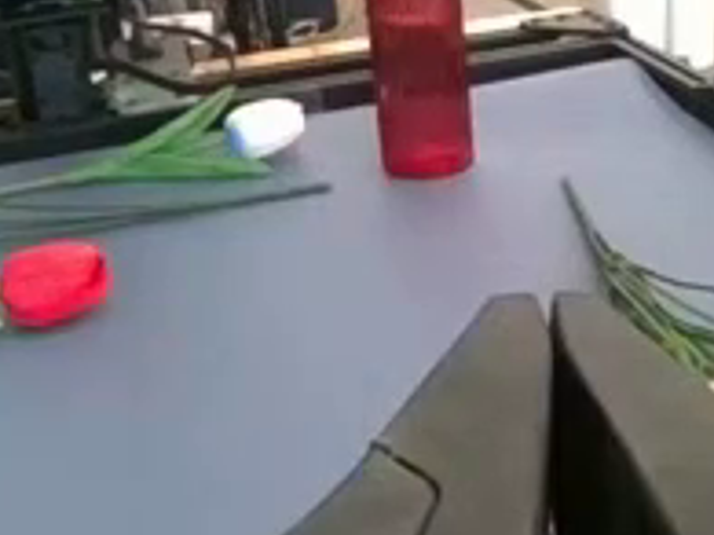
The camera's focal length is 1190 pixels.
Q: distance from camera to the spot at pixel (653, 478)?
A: Estimated at 72 millimeters.
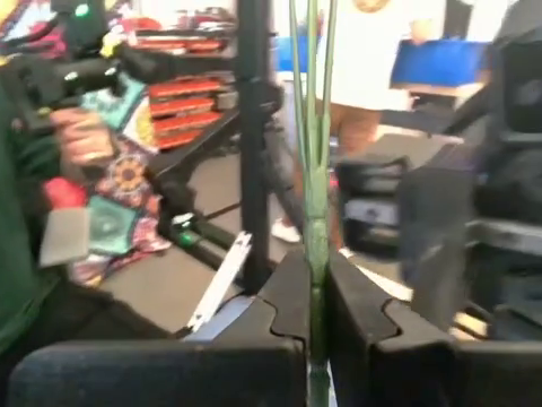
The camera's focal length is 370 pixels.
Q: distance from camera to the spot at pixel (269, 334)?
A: Estimated at 60 millimeters.
